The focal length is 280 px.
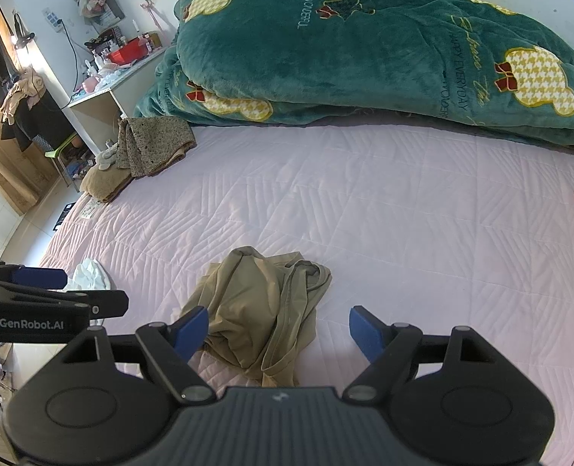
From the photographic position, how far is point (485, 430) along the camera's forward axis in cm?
3.6

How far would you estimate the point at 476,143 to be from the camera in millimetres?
573

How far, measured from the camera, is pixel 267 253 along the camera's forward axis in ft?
1.705

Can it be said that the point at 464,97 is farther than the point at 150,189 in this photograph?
No

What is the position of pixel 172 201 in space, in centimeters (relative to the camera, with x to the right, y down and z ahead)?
(-28.8, -8.2, 66.4)

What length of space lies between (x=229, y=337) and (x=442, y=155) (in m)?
0.594

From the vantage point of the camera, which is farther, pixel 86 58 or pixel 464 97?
pixel 86 58

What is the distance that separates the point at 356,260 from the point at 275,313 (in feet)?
0.549

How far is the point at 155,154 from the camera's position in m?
0.721

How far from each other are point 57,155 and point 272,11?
1752 millimetres

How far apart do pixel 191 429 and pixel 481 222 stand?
22.88 inches

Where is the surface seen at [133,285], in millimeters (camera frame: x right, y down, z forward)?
(-335, 111, 541)

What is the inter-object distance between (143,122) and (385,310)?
77.1 centimetres

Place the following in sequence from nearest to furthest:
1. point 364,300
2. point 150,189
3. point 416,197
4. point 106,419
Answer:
1. point 106,419
2. point 364,300
3. point 416,197
4. point 150,189

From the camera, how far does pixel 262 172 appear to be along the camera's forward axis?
65.1cm

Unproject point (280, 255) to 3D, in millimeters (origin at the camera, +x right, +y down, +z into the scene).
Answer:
(-12, 40, 488)

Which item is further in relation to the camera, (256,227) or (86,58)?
(86,58)

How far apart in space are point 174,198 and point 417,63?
2.159 feet

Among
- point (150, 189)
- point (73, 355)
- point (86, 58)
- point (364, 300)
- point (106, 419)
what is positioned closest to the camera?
point (106, 419)

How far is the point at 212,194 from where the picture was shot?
643mm

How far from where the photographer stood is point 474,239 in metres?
0.442

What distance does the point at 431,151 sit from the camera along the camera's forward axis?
586 mm

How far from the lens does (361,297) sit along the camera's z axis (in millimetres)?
433
